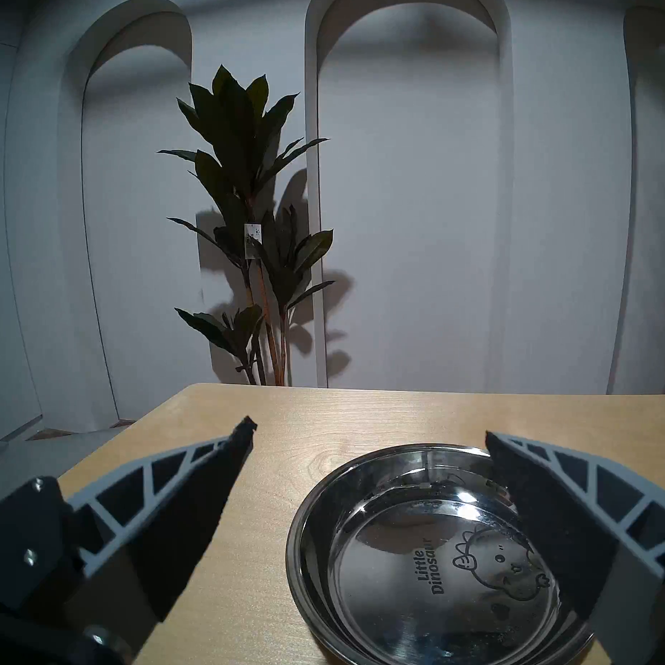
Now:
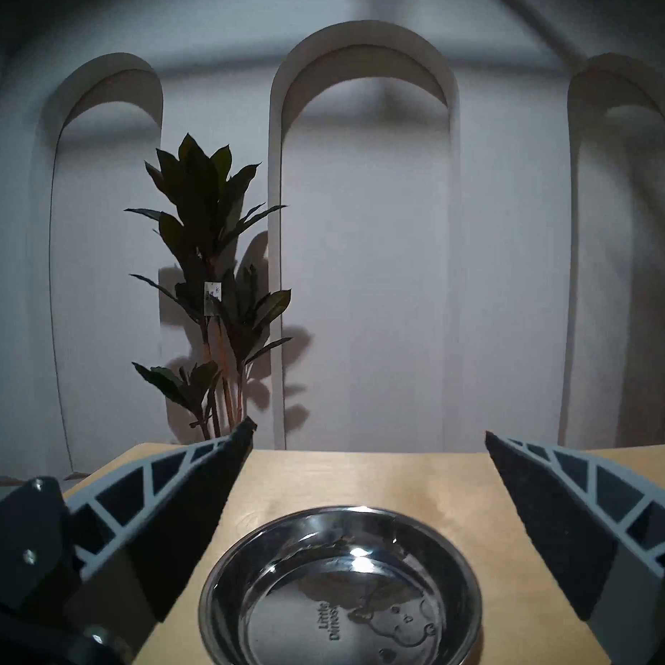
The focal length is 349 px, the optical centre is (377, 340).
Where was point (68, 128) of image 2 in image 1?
[94, 77]
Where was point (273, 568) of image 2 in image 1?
[362, 508]
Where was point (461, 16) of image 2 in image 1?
out of view
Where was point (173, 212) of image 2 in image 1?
[210, 151]
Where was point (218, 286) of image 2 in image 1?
[258, 228]
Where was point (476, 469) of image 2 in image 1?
[547, 411]
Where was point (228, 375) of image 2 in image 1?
[271, 320]
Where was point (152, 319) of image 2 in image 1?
[192, 264]
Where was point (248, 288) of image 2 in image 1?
[288, 230]
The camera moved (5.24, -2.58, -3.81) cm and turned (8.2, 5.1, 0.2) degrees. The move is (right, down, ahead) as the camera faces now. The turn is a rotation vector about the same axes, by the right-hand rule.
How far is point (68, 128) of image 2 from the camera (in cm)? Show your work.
Same point in image 1: (94, 77)
Lens distortion: too large to triangulate
Estimated depth ≈ 148.8 cm
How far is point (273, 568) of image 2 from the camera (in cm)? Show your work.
Same point in image 1: (362, 508)
Lens distortion: too large to triangulate
Estimated depth ≈ 28.0 cm
